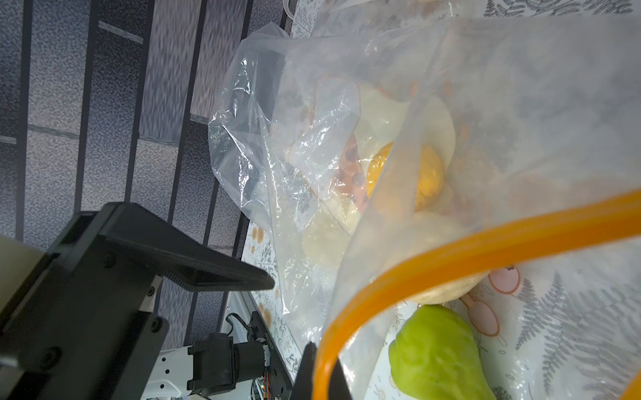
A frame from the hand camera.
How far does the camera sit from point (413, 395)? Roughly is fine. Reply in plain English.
Roughly 195 mm from the viewpoint.
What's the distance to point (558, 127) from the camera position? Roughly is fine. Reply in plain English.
The depth is 196 mm.
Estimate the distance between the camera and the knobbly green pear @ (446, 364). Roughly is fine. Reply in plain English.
About 191 mm from the camera.
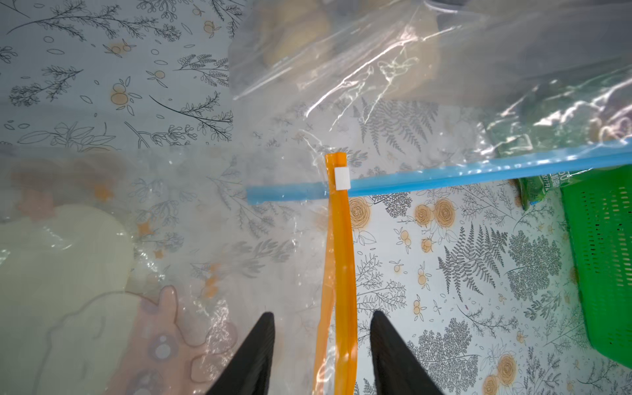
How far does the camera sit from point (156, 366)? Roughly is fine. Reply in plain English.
Roughly 195 mm from the viewpoint.
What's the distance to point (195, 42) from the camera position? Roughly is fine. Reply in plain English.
The depth is 240 mm.
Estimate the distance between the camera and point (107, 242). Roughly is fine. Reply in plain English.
About 194 mm from the camera.
